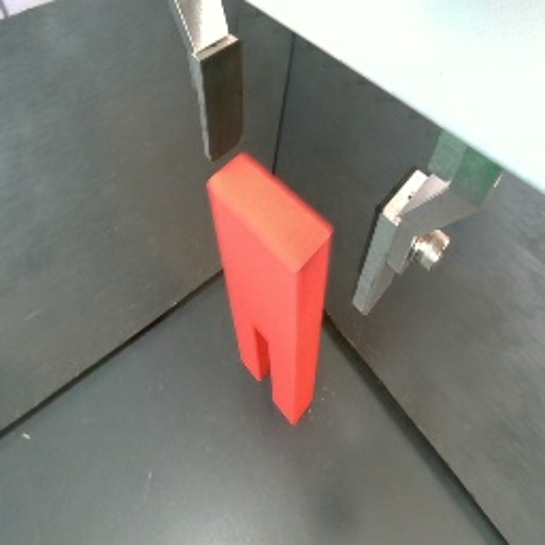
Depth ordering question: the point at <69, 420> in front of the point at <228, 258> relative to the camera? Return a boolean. False
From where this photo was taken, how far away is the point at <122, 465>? 25.2 centimeters.
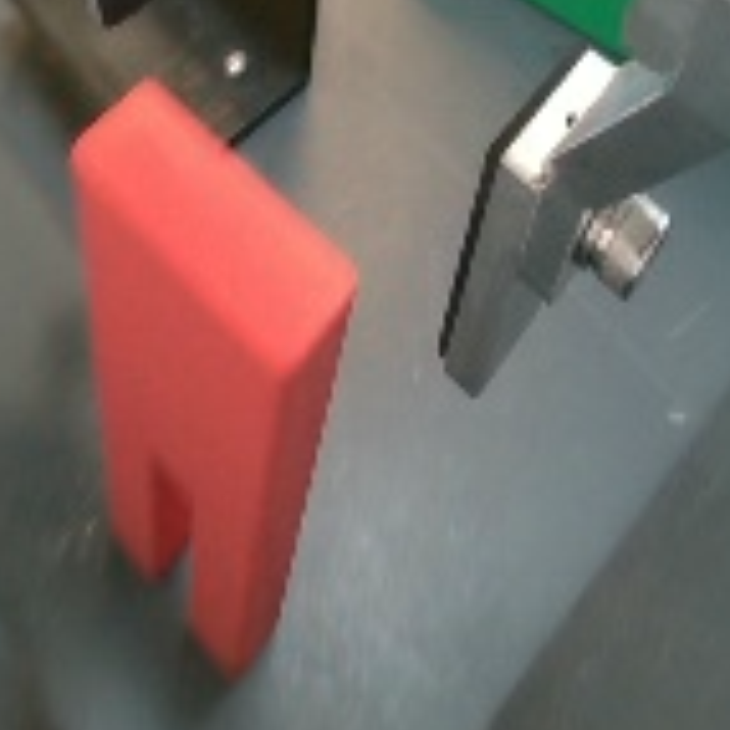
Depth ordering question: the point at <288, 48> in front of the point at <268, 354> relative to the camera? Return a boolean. False
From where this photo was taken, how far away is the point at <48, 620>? 27.4 centimeters.
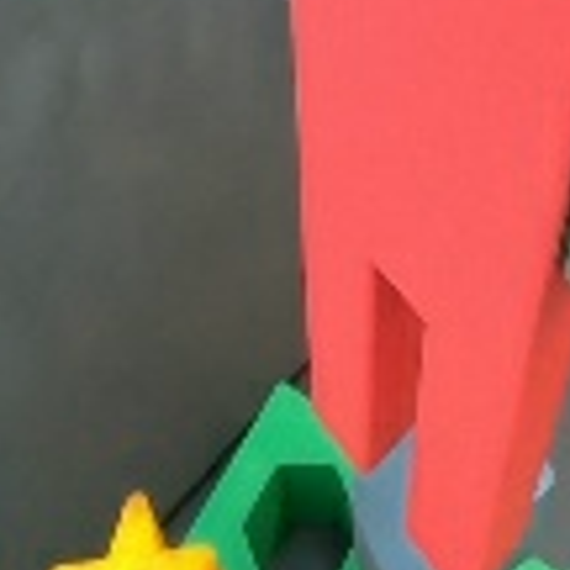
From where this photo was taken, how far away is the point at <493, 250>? 14.0 centimeters.
